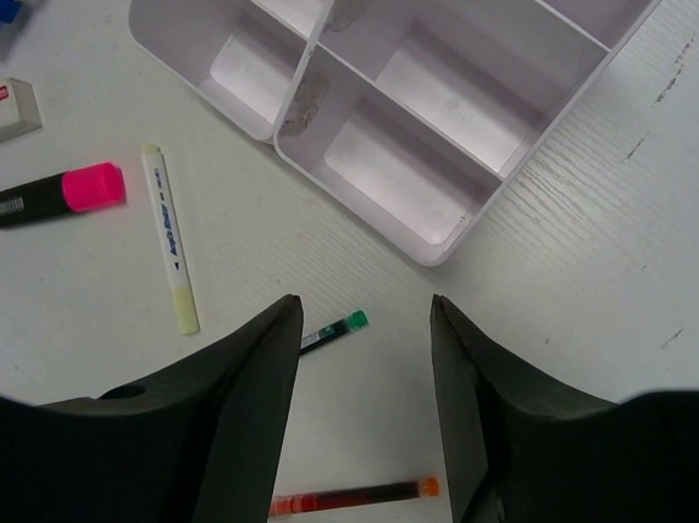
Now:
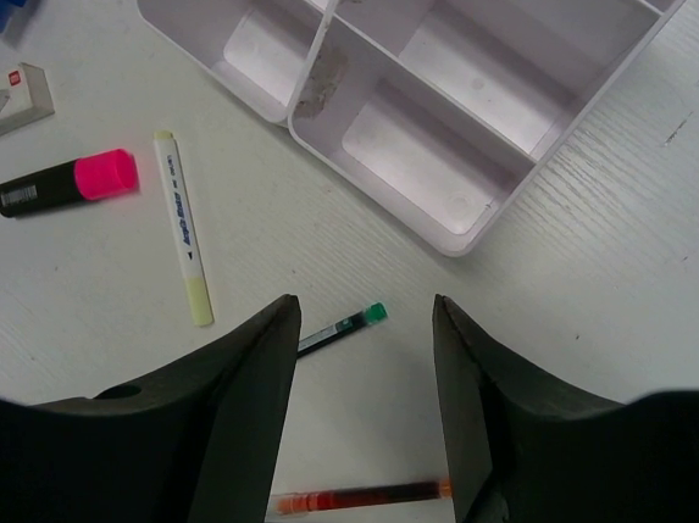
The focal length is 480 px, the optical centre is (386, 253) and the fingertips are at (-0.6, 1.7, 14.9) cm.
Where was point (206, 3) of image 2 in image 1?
[194, 25]
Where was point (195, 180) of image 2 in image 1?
[182, 192]
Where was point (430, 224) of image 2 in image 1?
[407, 235]
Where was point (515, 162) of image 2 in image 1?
[486, 178]
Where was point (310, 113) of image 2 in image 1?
[294, 132]
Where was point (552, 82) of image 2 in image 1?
[521, 102]
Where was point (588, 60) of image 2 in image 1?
[552, 84]
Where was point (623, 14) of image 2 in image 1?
[582, 44]
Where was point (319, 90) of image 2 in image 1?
[303, 110]
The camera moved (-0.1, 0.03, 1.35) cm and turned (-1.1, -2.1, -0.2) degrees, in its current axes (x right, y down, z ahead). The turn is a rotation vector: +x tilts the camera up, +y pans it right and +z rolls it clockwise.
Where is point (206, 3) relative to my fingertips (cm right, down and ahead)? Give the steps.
Same point in image 1: (194, 25)
Lens distortion: small
Corrected for the turn = (194, 25) rotated by (1.1, 2.1, 0.2) degrees = (213, 16)
Shift in y = 16 − 3 = 13 px
Pixels from centre = 16 − 253 = -237 px
Depth = (focal length × move down − pixels from centre × move ahead) / shift = (480 × 0.03 − (-237) × 1.35) / 13 = (14.4 − (-319.95)) / 13 = 334.35 / 13 = 25.7 cm
Right of the camera ≈ -9.7 cm
Down from the camera ≈ -13.6 cm
Offset = (right, down, depth) − fingertips = (-9.7, -13.6, 25.7) − (-0.6, 1.7, 14.9) = (-9.1, -15.3, 10.8) cm
Between the fingers? no
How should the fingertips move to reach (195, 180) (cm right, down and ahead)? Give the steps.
Same point in image 1: (182, 192)
Lens distortion: small
Corrected for the turn = (182, 192) rotated by (1.1, 2.1, 0.2) degrees = (202, 183)
Shift in x = 202 − 195 = 7 px, too small to triangulate
Depth ≈ 29.6 cm
Right of the camera = (x − centre x) × depth / focal length = (195 − 386) × 29.6 / 480 = -11.8 cm
Down from the camera = (y − centre y) × depth / focal length = (180 − 253) × 29.6 / 480 = -4.5 cm
Offset = (right, down, depth) − fingertips = (-11.8, -4.5, 29.6) − (-0.6, 1.7, 14.9) = (-11.2, -6.2, 14.7) cm
Between the fingers? no
